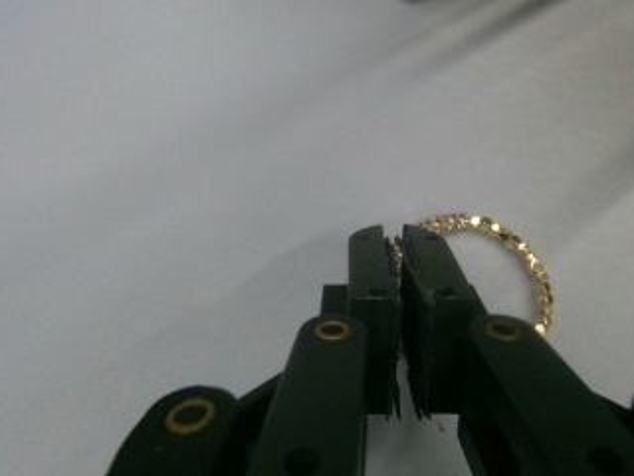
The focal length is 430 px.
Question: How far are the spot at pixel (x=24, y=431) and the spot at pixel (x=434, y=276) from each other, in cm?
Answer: Around 10.2 cm, point to point.

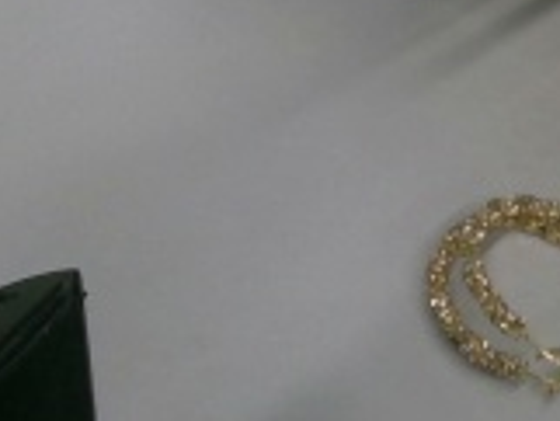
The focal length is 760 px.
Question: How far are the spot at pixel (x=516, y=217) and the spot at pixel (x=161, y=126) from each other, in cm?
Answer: Around 9.2 cm, point to point.

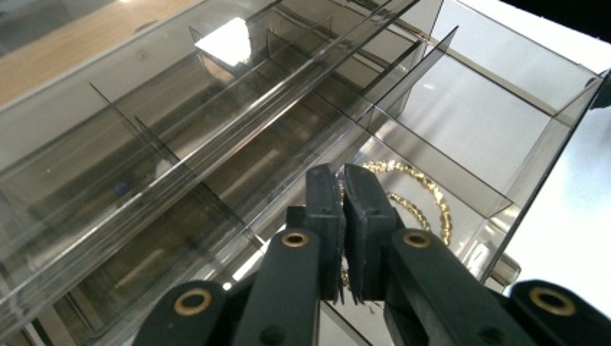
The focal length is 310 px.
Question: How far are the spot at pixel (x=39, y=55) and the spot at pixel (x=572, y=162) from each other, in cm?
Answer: Around 45.6 cm, point to point.

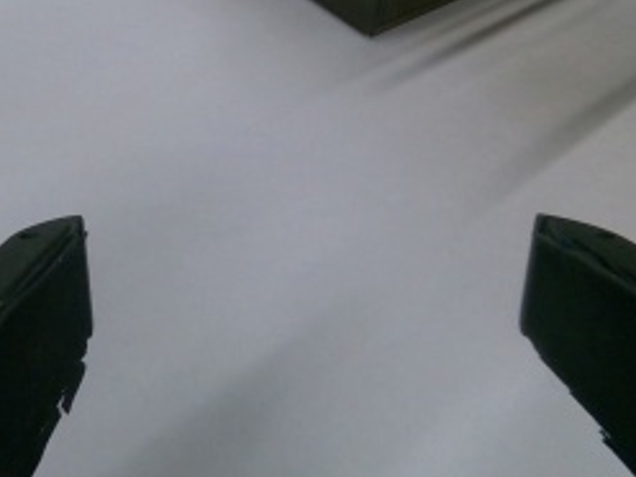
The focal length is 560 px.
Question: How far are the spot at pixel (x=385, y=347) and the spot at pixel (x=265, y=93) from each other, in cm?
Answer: Around 12.2 cm, point to point.

